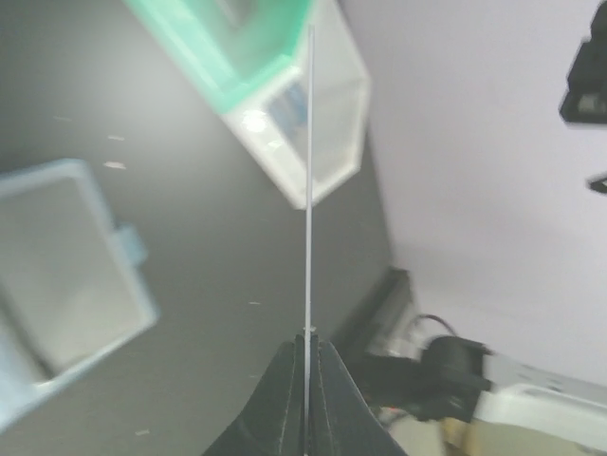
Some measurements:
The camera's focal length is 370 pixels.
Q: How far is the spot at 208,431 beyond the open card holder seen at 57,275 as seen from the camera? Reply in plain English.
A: I'd say 9.0 cm.
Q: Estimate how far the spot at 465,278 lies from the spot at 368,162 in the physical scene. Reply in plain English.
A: My estimate is 29.7 cm.
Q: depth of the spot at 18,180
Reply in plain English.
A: Somewhere near 16.6 cm.
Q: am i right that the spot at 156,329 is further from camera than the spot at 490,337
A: nope
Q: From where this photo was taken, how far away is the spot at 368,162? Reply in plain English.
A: About 62.7 cm from the camera.
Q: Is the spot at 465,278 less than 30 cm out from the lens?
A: nope
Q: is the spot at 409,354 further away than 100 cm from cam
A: nope
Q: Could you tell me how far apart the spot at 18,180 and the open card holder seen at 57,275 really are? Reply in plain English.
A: My estimate is 4.6 cm.
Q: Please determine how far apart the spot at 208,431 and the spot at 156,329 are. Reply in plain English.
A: My estimate is 8.9 cm.
